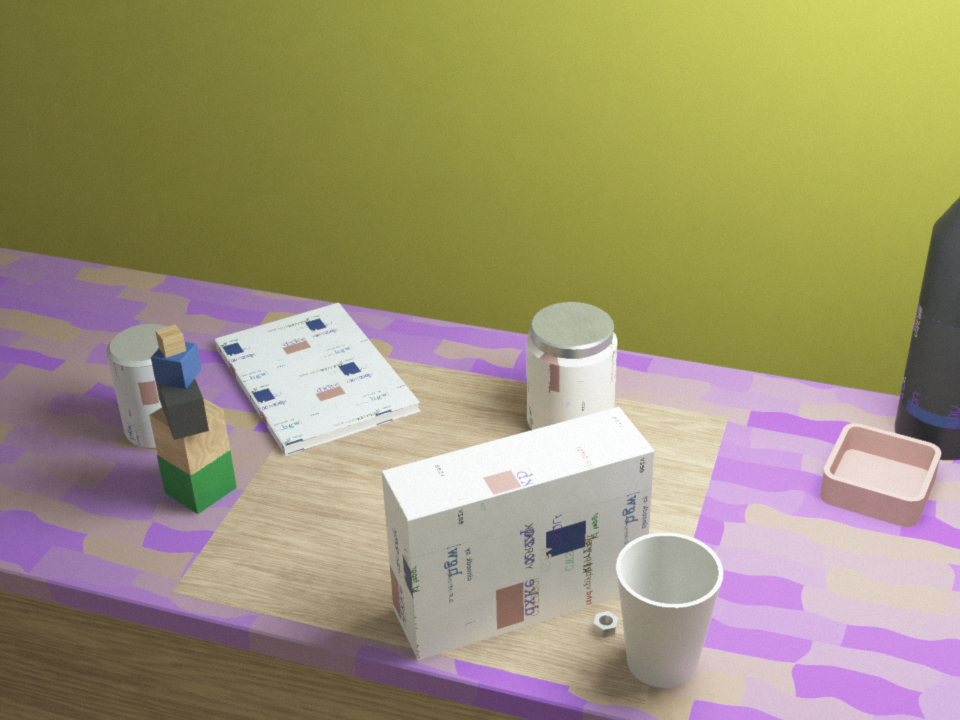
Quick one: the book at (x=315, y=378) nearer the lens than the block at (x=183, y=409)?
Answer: no
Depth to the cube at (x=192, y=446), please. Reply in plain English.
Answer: Seen from the camera, the cube at (x=192, y=446) lies at a depth of 125 cm.
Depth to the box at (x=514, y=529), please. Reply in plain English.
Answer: The box at (x=514, y=529) lies at roughly 109 cm from the camera.
